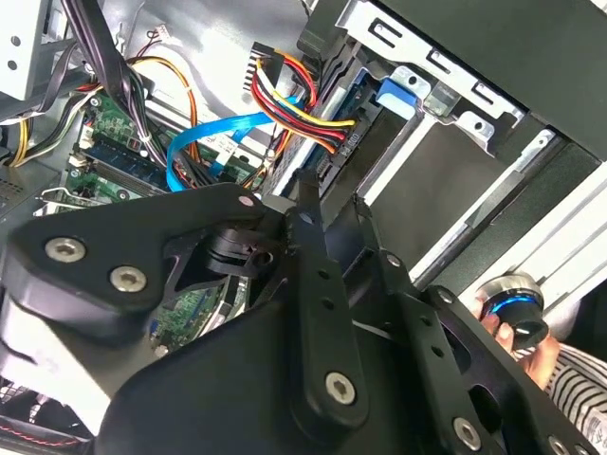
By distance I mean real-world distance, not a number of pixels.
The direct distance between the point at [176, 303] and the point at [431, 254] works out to 12.3 inches.
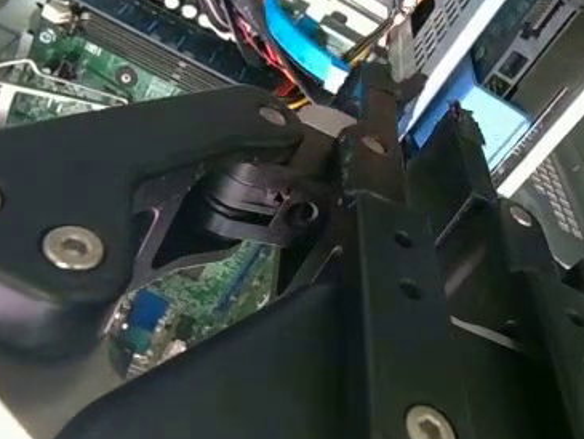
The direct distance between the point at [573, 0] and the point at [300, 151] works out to 3.5 inches.
